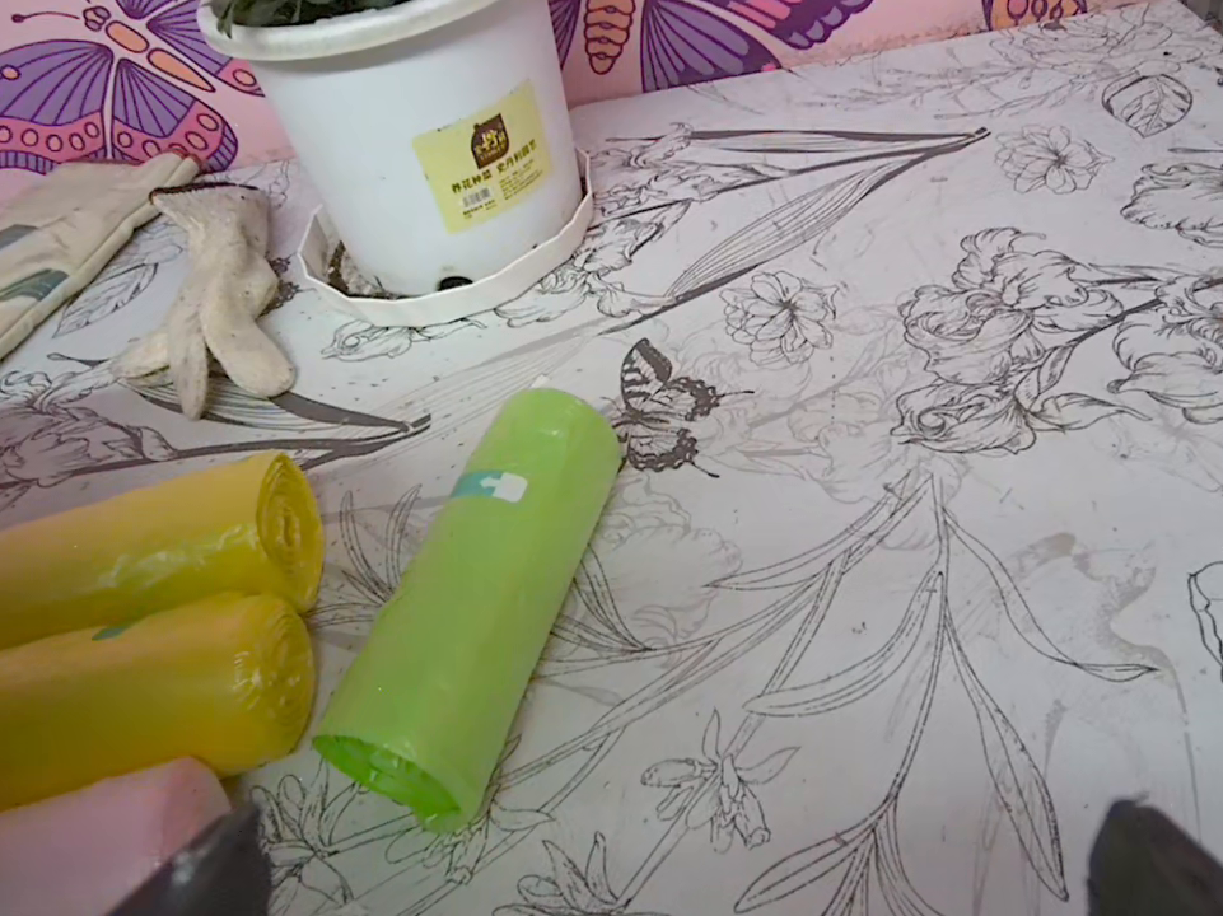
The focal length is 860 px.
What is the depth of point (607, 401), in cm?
37.6
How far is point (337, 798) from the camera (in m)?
0.27
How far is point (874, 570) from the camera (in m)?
0.29
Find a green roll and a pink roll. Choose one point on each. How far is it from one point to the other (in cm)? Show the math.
Green roll: at (426, 699), depth ≈ 23.9 cm
Pink roll: at (3, 884), depth ≈ 21.9 cm
Offset in the image plane ≈ 10.9 cm
Depth offset = 23.9 - 21.9 = 2.0 cm
Straight-line distance = √(offset in the image plane² + depth offset²) = √(10.9² + 2.0²) = 11.1 cm
